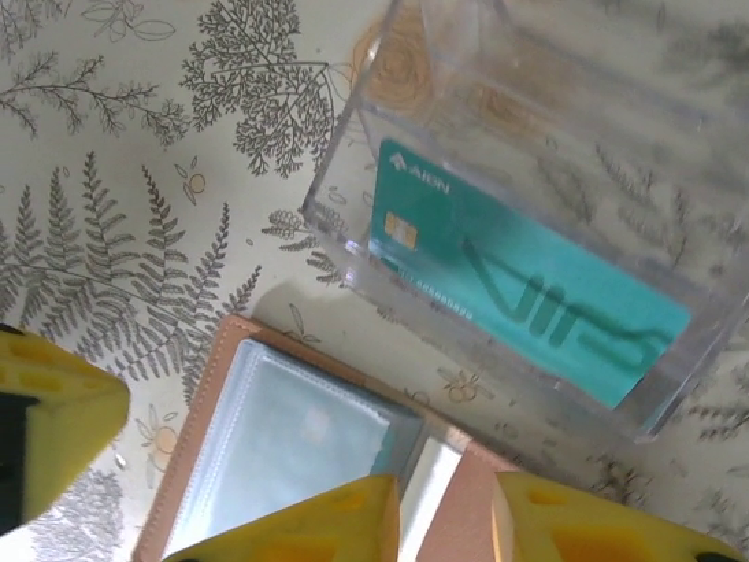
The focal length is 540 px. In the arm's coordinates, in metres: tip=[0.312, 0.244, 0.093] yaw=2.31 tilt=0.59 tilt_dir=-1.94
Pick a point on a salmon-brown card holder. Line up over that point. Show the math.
Salmon-brown card holder: pixel (455, 553)
Going straight down, the gripper lands at: (515, 426)
Error right in the image ≈ -0.017 m
Error up in the image ≈ -0.036 m
Image right, in the arm's axes = (cos(yaw), sin(yaw)) = (cos(2.31), sin(2.31)) = (-0.674, 0.739)
Image up, in the arm's axes = (-sin(yaw), cos(yaw)) = (-0.739, -0.674)
Move = error right × image right + error up × image up = -0.017 × (-0.674, 0.739) + (-0.036) × (-0.739, -0.674) = (0.038, 0.012) m
Goal = tip + move = (0.312, 0.244) + (0.038, 0.012) = (0.350, 0.256) m
Length of the move = √(0.038² + 0.012²) = 0.040 m
Lined up already (within 0.02 m)? 0.040 ≥ 0.02, so no
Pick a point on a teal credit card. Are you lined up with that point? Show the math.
Teal credit card: pixel (579, 317)
Going straight down, the gripper lands at: (515, 426)
Error right in the image ≈ 0.022 m
Error up in the image ≈ 0.033 m
Image right, in the arm's axes = (cos(yaw), sin(yaw)) = (cos(2.31), sin(2.31)) = (-0.674, 0.739)
Image up, in the arm's axes = (-sin(yaw), cos(yaw)) = (-0.739, -0.674)
Move = error right × image right + error up × image up = 0.022 × (-0.674, 0.739) + 0.033 × (-0.739, -0.674) = (-0.039, -0.006) m
Goal = tip + move = (0.312, 0.244) + (-0.039, -0.006) = (0.273, 0.238) m
Length of the move = √((-0.039)² + (-0.006)²) = 0.039 m
Lined up (within 0.02 m)? 0.039 ≥ 0.02, so no
